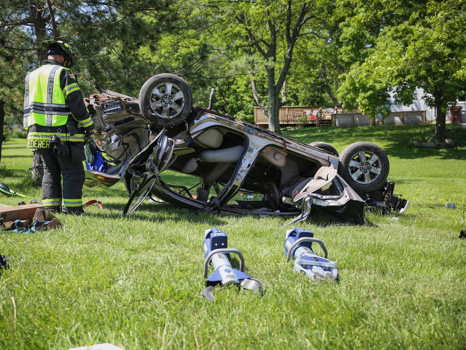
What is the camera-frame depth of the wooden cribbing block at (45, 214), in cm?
450.8
